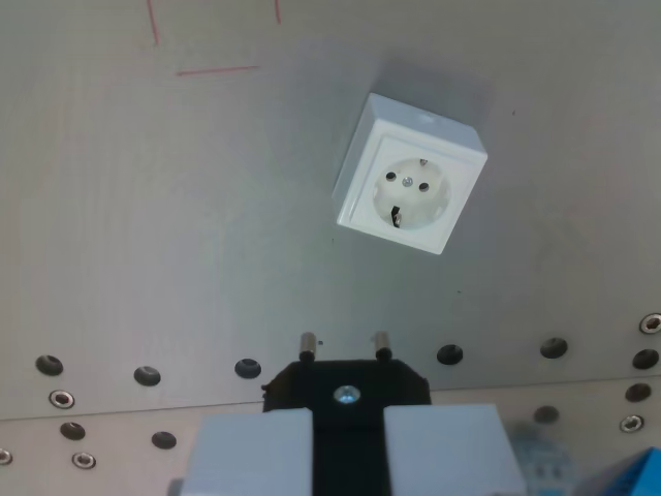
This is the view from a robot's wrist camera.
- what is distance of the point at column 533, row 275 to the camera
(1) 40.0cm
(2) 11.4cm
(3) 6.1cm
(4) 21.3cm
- (1)
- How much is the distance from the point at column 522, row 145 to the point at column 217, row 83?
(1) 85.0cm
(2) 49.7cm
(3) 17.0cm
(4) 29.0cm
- (3)
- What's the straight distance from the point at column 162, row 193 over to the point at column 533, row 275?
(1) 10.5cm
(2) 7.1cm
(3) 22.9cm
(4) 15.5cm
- (3)
